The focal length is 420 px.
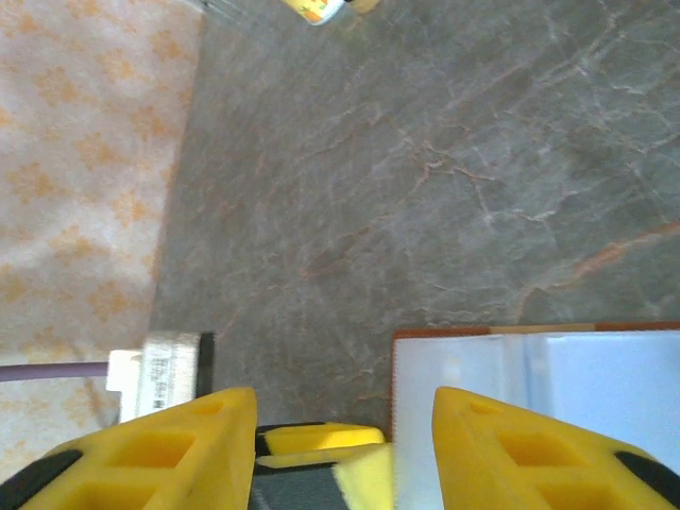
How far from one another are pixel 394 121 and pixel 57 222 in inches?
20.43

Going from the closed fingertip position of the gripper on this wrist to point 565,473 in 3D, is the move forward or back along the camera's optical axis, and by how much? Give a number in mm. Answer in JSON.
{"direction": "back", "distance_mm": 34}

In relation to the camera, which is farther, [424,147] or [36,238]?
[36,238]

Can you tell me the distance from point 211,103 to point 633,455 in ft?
1.873

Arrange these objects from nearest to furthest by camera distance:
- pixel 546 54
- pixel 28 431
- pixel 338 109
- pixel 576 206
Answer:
pixel 576 206, pixel 546 54, pixel 338 109, pixel 28 431

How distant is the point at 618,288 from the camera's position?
0.157 m

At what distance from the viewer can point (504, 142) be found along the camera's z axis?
20.7cm

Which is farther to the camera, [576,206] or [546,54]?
[546,54]

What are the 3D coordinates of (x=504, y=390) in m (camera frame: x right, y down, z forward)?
(0.066, 0.057, 0.171)

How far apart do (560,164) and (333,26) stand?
253 millimetres

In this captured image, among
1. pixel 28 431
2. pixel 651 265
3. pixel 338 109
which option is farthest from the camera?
pixel 28 431

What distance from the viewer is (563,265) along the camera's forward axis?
0.174 m

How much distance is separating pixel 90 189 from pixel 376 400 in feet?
1.820

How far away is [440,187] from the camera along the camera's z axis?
0.758ft

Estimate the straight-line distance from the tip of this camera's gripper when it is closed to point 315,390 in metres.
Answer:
0.190

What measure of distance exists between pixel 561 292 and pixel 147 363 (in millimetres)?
176

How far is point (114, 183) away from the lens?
2.024 ft

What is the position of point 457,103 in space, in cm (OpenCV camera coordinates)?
(6.4, -8.4, 23.4)

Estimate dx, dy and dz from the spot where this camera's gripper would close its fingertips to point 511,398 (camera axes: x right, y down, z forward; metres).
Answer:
(0.068, 0.025, 0.075)

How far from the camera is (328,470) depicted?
0.531 feet

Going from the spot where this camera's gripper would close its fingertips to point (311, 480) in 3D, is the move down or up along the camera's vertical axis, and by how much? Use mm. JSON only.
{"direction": "down", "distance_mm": 54}

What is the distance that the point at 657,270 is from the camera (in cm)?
14.9

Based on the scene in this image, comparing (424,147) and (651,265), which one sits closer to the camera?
(651,265)

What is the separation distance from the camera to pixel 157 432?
7.1 centimetres

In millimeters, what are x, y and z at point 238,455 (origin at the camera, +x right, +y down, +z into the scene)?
(-21, 40, 80)

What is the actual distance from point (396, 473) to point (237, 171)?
0.333 meters

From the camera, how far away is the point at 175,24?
0.700 m
